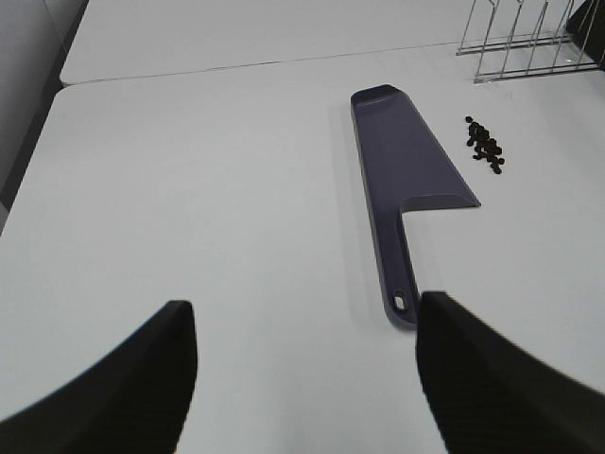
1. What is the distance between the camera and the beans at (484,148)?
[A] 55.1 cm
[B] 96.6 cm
A
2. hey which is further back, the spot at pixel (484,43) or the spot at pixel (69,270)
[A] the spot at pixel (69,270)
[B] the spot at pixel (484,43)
B
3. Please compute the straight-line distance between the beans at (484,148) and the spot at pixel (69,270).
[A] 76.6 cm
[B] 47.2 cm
B
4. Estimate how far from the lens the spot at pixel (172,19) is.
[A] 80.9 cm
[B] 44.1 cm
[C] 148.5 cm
A
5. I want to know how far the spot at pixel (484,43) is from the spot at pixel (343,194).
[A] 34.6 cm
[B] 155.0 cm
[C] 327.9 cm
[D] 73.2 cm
A
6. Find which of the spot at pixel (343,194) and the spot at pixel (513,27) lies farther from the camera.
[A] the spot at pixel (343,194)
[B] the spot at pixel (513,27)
B
